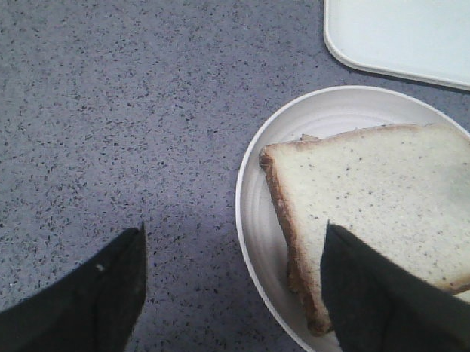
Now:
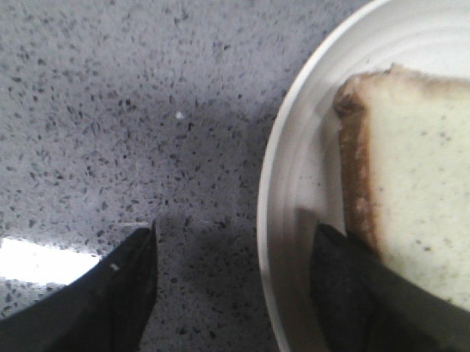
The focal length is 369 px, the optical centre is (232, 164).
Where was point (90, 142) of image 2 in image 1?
[143, 186]
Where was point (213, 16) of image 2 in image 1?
[207, 117]
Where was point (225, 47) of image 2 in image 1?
[215, 132]
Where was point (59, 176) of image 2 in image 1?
[126, 204]
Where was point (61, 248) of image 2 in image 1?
hidden
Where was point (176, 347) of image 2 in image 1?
[195, 298]
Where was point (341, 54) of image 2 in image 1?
[275, 131]
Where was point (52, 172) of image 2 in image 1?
[122, 202]
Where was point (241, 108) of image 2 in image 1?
[225, 164]
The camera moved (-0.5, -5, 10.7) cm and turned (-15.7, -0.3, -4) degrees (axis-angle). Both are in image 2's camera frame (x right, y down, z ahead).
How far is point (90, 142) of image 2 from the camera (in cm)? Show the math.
Match in image 1: (143, 186)
Lens distortion: small
Without the rotation = (143, 186) rotated by (15.7, 0.3, 4) degrees = (145, 77)
Parallax in y = 77 - 142 = -65 px
Pixels from centre = 77 - 164 = -87 px
Depth = (focal length · move down - pixels from centre · move ahead) / parallax = (369 · (-5) - (-87) · 10.7) / (-65) = (-1845 - (-930.9)) / (-65) = -914.1 / (-65) = 14.1 cm
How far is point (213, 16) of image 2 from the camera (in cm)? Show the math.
Match in image 1: (207, 117)
Lens distortion: small
Without the rotation = (207, 117) rotated by (15.7, 0.3, 4) degrees = (214, 6)
Parallax in y = 6 - 16 = -10 px
Pixels from centre = 6 - 164 = -158 px
Depth = (focal length · move down - pixels from centre · move ahead) / parallax = (369 · (-5) - (-158) · 10.7) / (-10) = (-1845 - (-1690.6)) / (-10) = -154.4 / (-10) = 15.4 cm
